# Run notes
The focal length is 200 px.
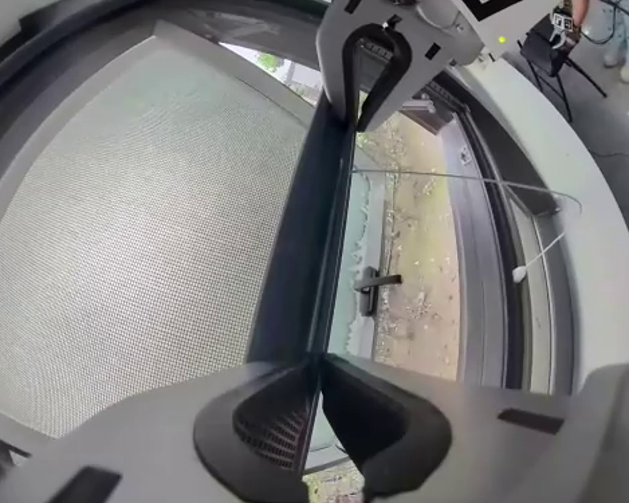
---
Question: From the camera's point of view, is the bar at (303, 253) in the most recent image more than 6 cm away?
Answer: Yep

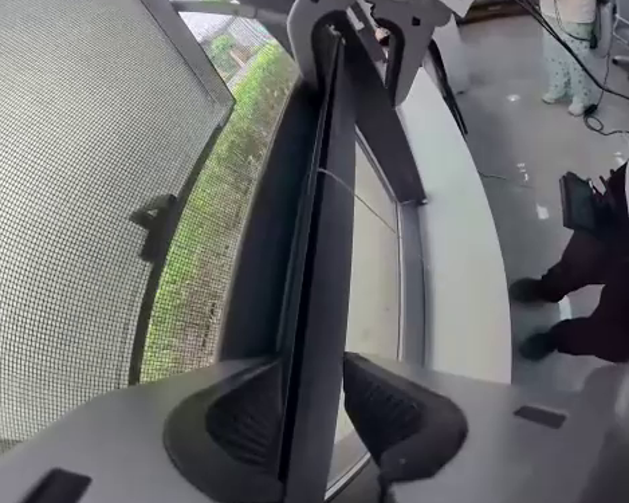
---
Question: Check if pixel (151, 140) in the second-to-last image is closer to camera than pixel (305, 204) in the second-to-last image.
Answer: Nope

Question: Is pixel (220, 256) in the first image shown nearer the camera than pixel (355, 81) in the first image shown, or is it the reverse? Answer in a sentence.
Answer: It's pixel (355, 81) in the first image shown.

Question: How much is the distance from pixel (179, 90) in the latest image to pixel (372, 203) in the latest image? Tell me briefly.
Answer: About 67.0 cm.

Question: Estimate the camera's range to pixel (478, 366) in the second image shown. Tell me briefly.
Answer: Roughly 51.0 cm.

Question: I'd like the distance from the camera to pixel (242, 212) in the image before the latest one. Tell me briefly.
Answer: About 35.3 cm.

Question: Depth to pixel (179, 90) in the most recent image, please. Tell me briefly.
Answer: Around 32.9 cm.

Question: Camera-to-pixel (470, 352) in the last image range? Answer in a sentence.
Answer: Its depth is about 54.2 cm.

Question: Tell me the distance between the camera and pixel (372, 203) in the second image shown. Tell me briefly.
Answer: Roughly 72.8 cm from the viewpoint.

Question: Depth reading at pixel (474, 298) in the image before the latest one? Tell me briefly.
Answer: 28.7 cm, roughly.

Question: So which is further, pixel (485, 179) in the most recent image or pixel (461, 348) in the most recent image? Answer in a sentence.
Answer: That would be pixel (485, 179) in the most recent image.

